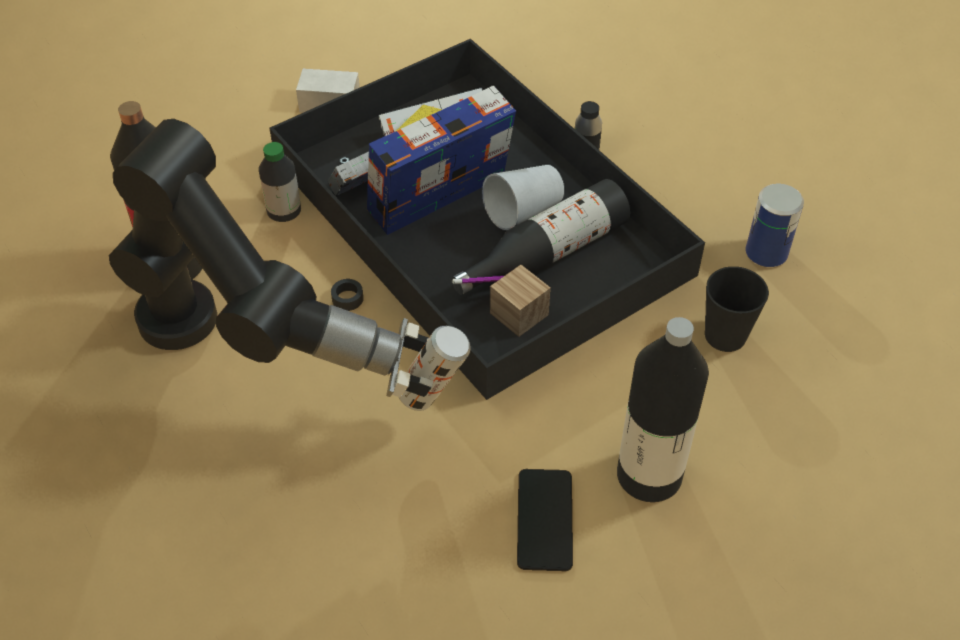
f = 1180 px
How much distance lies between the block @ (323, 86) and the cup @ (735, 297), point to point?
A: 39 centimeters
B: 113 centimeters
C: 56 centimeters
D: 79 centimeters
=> D
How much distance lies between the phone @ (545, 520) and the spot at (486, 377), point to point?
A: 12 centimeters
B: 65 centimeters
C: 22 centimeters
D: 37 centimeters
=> C
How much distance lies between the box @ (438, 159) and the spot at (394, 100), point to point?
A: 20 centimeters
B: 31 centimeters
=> B
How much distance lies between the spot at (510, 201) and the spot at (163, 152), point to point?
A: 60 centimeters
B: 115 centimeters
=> A
